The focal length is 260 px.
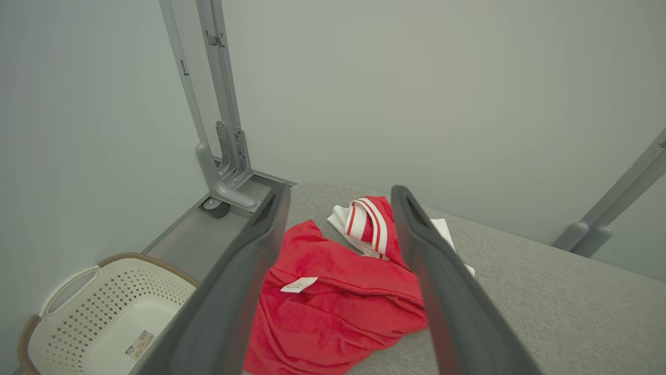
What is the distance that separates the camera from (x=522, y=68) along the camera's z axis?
1.433 ft

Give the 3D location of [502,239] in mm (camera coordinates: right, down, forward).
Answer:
(229, 81, 332)

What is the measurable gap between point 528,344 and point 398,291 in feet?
0.481

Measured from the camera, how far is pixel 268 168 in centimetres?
79.9

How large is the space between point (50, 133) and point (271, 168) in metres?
0.492

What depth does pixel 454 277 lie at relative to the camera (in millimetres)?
64

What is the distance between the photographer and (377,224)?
10.40 inches

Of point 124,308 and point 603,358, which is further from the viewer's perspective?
point 124,308

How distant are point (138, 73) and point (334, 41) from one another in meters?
0.390

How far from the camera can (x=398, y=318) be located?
0.685 ft

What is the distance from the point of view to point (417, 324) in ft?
0.685

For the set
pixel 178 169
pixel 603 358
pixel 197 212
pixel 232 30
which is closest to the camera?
pixel 603 358

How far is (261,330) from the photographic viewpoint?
219mm

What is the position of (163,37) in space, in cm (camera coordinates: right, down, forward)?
(-34.2, -28.7, 50.3)

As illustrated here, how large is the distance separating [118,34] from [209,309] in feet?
1.899

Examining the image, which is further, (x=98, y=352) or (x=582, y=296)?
(x=98, y=352)

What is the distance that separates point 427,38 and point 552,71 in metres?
0.224

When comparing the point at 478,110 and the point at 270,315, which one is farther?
the point at 478,110

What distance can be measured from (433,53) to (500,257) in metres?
0.368

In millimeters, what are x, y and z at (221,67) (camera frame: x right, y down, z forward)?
(-272, -275, 625)

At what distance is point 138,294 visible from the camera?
512mm

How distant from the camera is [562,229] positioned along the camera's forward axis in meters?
0.597

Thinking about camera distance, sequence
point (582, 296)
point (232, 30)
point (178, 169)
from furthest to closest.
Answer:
point (178, 169), point (232, 30), point (582, 296)
